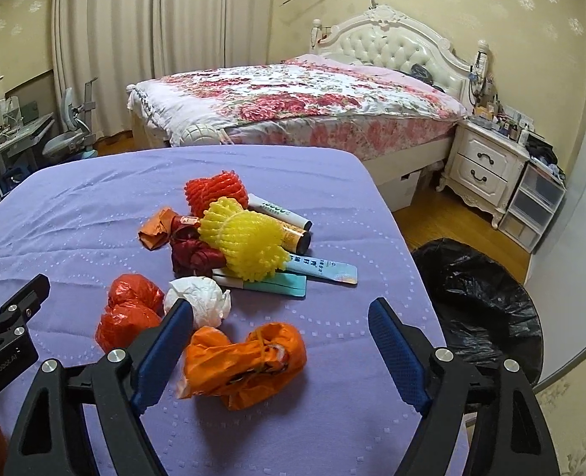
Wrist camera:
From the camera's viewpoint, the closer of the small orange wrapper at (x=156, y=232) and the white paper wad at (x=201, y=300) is the white paper wad.
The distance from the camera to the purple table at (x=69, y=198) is 300 millimetres.
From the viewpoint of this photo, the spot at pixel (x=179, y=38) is 1917 millimetres away.
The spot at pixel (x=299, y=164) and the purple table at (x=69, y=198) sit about 378 millimetres from each other.
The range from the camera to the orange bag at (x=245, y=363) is 119 millimetres.
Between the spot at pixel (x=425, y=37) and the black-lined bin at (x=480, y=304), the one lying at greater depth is the spot at pixel (x=425, y=37).
